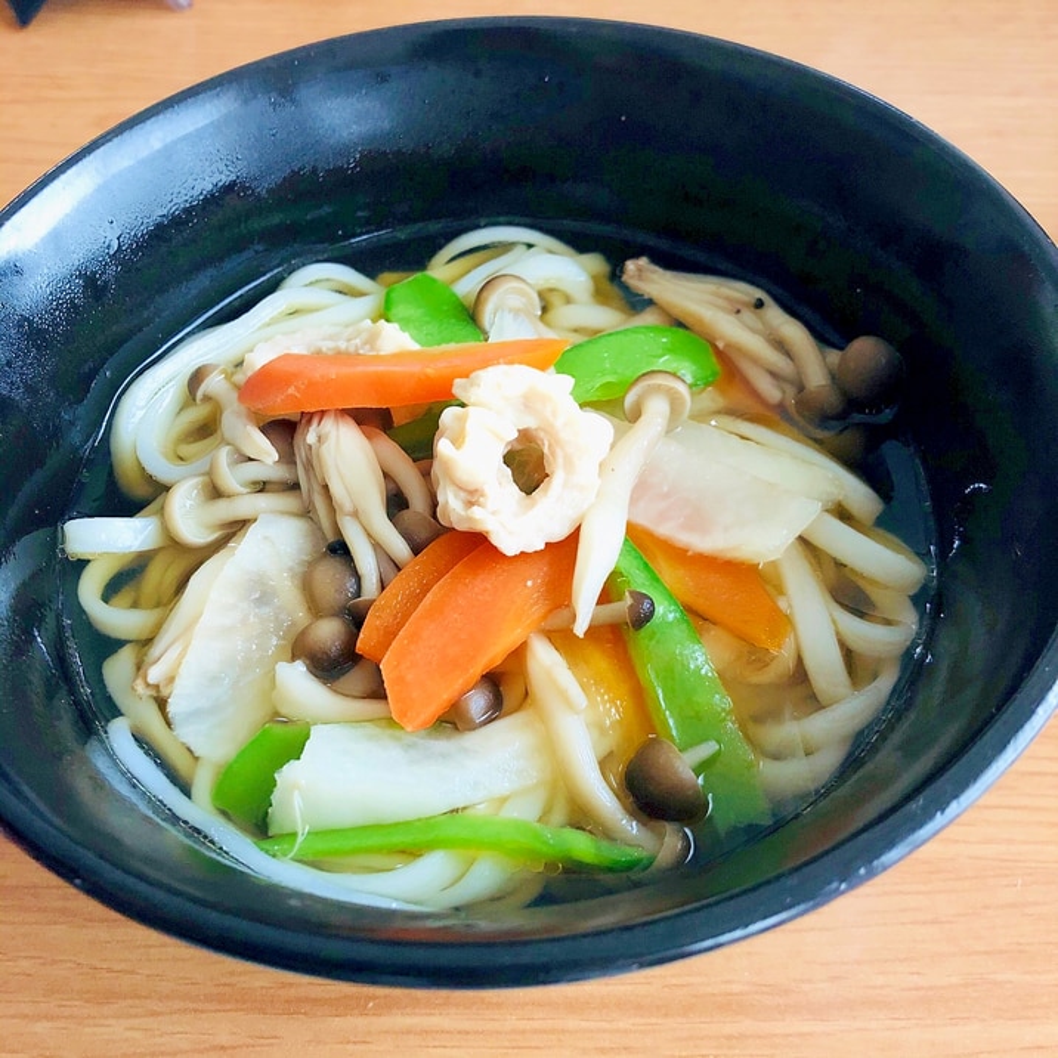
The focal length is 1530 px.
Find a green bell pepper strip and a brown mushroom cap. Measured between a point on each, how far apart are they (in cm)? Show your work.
Green bell pepper strip: at (464, 837), depth ≈ 23.5 cm
Brown mushroom cap: at (664, 783), depth ≈ 23.4 cm
Offset across the image ≈ 3.2 cm
Depth offset = 23.5 - 23.4 = 0.1 cm
Total distance = sqrt(offset across the image^2 + depth offset^2) = sqrt(3.2^2 + 0.1^2) = 3.2 cm
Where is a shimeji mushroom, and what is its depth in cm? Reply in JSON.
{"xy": [619, 483], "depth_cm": 25.9}
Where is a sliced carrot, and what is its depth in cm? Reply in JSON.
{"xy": [381, 374], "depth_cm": 26.3}
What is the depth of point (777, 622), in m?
0.258
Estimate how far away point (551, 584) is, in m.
0.250
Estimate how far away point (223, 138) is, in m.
0.291
